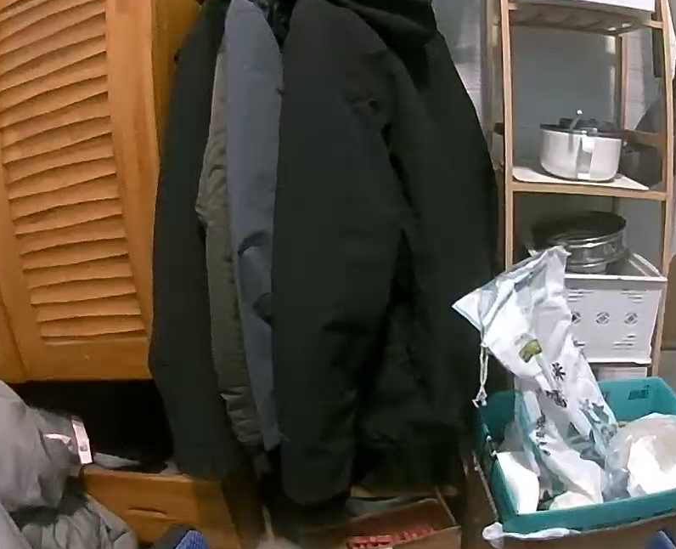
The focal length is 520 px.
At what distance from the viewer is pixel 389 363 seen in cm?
73.1

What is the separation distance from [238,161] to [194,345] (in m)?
0.250

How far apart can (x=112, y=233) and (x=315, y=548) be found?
0.624m

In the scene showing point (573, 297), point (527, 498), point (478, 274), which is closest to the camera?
point (527, 498)

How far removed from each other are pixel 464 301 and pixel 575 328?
0.318m

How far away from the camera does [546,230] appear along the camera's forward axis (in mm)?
965

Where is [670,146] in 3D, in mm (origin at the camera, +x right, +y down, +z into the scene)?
(542, -244, 737)

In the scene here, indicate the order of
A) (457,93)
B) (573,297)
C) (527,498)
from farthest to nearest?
(457,93), (573,297), (527,498)

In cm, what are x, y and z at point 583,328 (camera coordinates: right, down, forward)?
(41.2, 8.2, 80.7)

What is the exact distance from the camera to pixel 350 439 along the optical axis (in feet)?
2.246

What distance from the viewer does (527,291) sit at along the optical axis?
0.663 m

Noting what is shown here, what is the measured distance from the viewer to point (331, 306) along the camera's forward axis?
2.002 feet

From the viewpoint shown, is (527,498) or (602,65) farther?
(602,65)

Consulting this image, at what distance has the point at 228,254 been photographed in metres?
0.644

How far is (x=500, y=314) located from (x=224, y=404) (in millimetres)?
395

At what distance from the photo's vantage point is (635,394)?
77.4 cm

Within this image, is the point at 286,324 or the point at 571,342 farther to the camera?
the point at 571,342

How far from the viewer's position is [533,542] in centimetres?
56.1

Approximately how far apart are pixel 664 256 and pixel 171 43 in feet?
2.816

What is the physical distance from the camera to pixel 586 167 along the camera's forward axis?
0.797 meters

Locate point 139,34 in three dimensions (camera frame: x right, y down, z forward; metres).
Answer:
(-0.284, -0.343, 0.641)

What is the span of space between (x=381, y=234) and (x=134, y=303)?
15.90 inches
